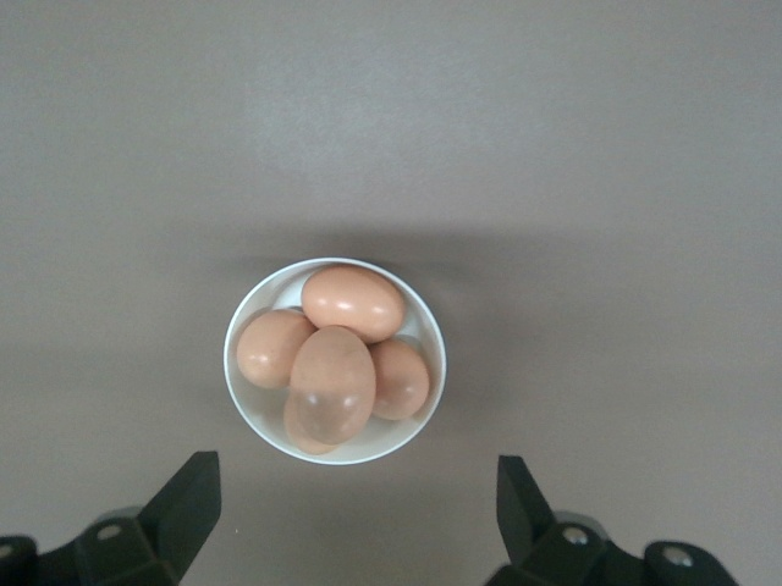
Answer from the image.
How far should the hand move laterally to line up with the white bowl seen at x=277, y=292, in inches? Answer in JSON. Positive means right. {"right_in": -2.1}
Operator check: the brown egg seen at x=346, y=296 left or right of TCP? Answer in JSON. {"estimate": "left"}
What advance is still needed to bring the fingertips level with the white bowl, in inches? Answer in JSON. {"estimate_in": 4.3}
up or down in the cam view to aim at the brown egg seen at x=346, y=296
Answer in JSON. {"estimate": "up"}
